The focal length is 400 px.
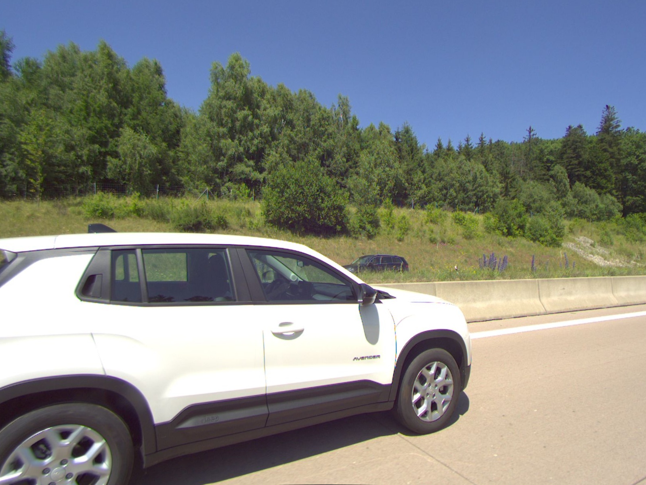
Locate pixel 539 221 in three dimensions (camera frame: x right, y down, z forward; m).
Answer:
(31.23, -2.96, 56.96)

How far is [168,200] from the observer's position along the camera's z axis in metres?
37.2

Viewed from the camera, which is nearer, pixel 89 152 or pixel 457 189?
pixel 89 152

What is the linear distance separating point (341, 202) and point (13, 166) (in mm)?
27455

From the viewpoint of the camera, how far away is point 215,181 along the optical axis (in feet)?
152

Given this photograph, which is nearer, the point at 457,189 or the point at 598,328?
the point at 598,328

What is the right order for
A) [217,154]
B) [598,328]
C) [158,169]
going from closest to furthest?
[598,328] → [158,169] → [217,154]

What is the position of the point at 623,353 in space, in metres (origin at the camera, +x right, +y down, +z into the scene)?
(4.42, 1.56, 5.79)

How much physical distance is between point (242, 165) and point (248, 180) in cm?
375

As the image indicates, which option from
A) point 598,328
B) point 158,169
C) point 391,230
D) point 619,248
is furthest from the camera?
point 619,248

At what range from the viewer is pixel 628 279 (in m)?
12.1

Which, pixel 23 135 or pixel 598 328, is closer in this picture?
pixel 598 328

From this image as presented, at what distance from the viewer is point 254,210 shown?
1580 inches

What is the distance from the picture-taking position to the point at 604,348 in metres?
5.97

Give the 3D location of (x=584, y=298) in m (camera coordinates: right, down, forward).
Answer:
(7.03, 1.45, 10.59)

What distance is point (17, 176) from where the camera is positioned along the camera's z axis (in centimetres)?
3185

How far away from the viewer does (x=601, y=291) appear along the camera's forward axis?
1126cm

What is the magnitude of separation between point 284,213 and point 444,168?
40.5 m

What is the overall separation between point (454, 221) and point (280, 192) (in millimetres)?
28001

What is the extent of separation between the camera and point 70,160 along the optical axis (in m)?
36.2

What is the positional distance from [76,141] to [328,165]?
28.3 metres

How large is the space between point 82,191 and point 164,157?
879 centimetres

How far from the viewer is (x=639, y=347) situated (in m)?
6.11
